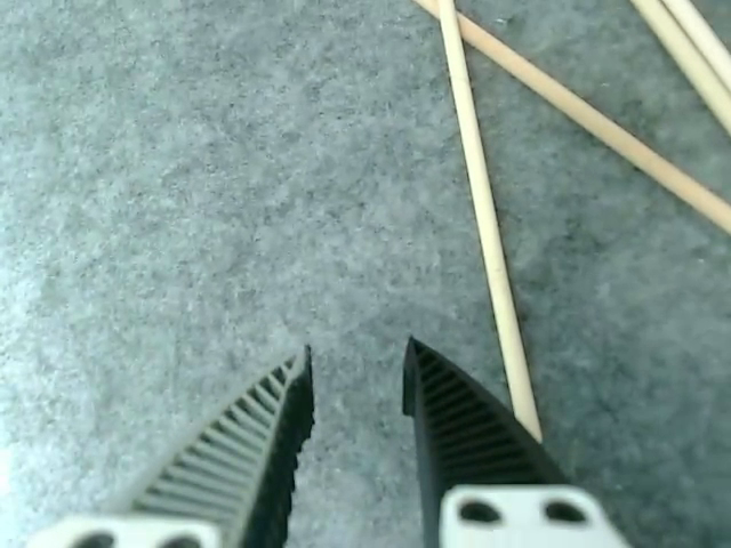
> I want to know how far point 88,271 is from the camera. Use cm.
about 17.0 cm
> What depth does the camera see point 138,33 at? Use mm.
about 189 mm
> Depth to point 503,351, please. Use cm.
about 14.1 cm
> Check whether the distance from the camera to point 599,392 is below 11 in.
yes
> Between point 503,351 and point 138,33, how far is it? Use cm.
about 16.9 cm
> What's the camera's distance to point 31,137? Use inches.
about 7.3 in
